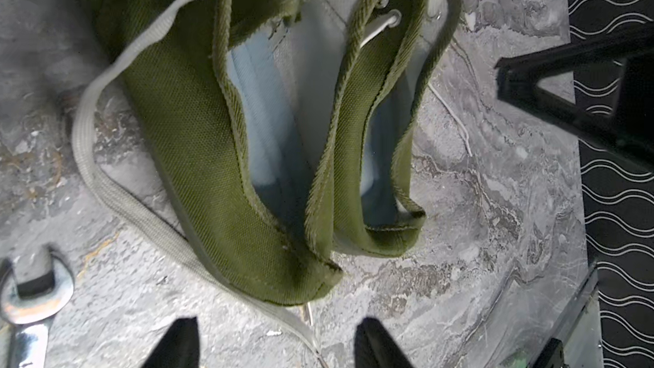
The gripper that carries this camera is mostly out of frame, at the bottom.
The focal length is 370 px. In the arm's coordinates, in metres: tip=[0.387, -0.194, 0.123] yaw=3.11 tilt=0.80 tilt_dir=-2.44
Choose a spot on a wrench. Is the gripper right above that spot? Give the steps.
Wrench: at (29, 313)
Spot straight below the gripper: (142, 248)
Gap right in the picture ≈ -0.047 m
Gap up in the picture ≈ -0.015 m
Picture right, in the arm's axes = (cos(yaw), sin(yaw)) = (cos(3.11), sin(3.11)) = (-1.000, 0.032)
Picture up, in the arm's axes = (-sin(yaw), cos(yaw)) = (-0.032, -1.000)
Move = gap right * picture right + gap up * picture up = -0.047 * (-1.000, 0.032) + (-0.015) * (-0.032, -1.000) = (0.047, 0.013) m
Target = tip + move = (0.387, -0.194) + (0.047, 0.013) = (0.434, -0.181) m
Distance to move = sqrt(0.047^2 + 0.013^2) = 0.049 m
Lined up (within 0.02 m)? 0.049 >= 0.02, so no
